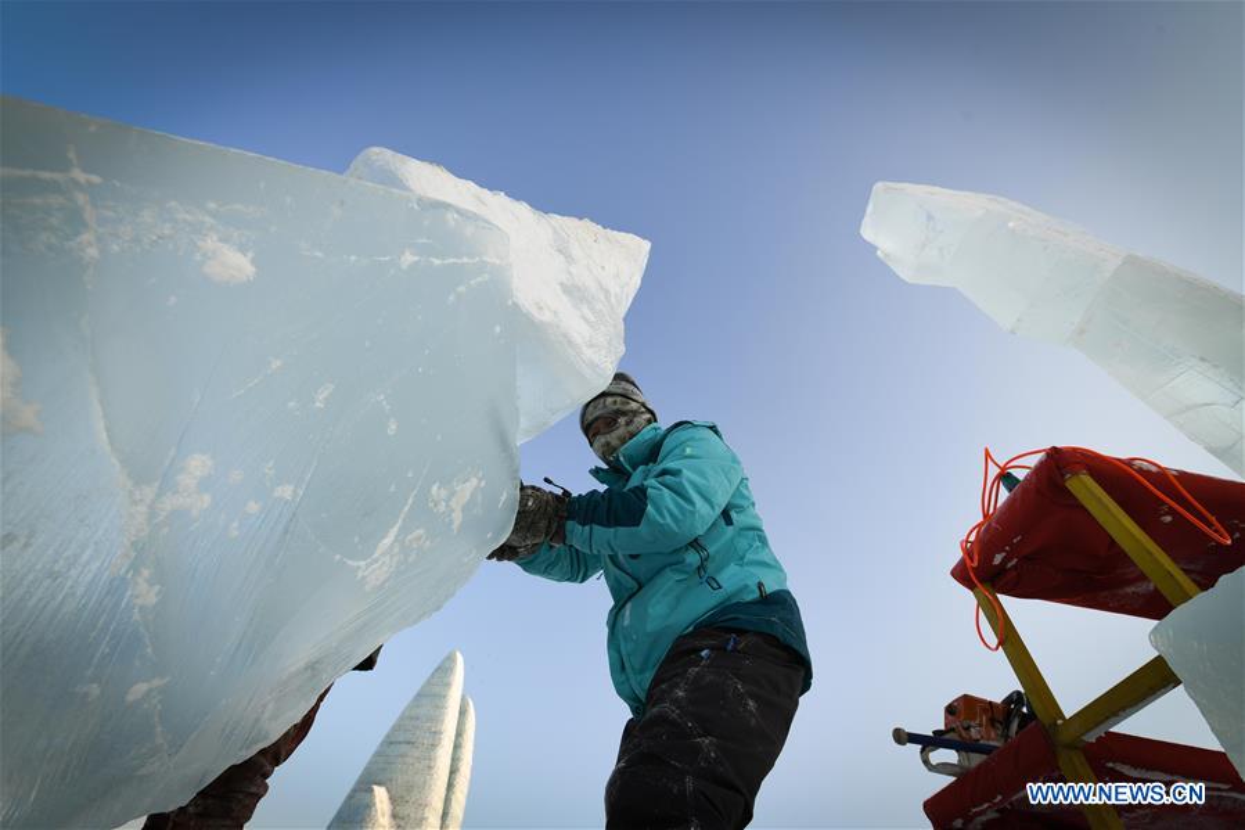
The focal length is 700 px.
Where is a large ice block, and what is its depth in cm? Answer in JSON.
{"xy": [543, 283], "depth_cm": 154.1}
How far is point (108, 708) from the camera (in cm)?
100.4
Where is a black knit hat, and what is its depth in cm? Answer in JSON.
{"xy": [621, 391], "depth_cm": 231.8}
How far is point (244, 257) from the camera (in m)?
1.090
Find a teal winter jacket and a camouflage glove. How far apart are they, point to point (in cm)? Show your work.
Teal winter jacket: pixel (665, 546), depth ~ 158.1 cm
Camouflage glove: pixel (533, 523), depth ~ 170.1 cm
Gap across the image ~ 31.3 cm
Depth gap = 170.1 - 158.1 = 12.0 cm
Distance = sqrt(gap across the image**2 + depth gap**2) = sqrt(31.3**2 + 12.0**2) = 33.5 cm
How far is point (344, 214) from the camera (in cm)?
119.0
